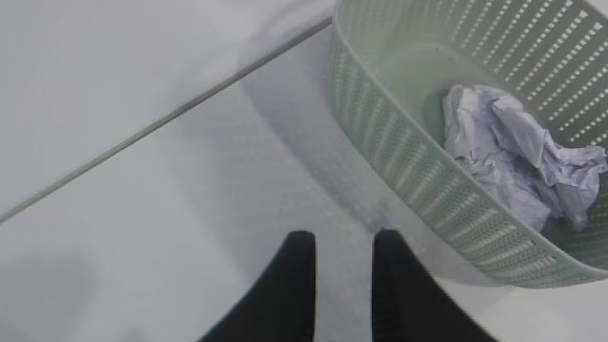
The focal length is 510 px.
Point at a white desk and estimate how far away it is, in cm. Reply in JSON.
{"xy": [158, 214], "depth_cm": 30.7}
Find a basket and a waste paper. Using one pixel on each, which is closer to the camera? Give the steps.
Basket: pixel (388, 123), depth: about 27.6 cm
Waste paper: pixel (519, 162), depth: about 34.4 cm
Comparison: 27.6 < 34.4
Answer: basket
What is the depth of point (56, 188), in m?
0.305
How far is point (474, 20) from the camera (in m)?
0.386
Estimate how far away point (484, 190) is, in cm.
24.3
